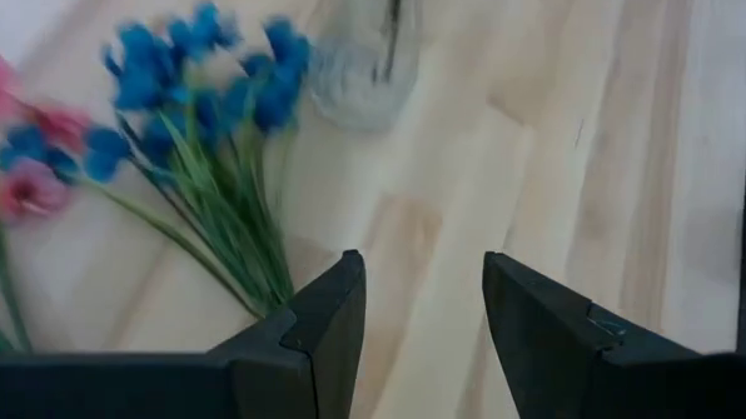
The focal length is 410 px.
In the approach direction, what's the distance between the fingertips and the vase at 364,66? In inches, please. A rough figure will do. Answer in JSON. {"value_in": 8}
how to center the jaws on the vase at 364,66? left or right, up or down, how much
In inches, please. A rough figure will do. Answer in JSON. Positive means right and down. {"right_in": -1, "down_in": -2}
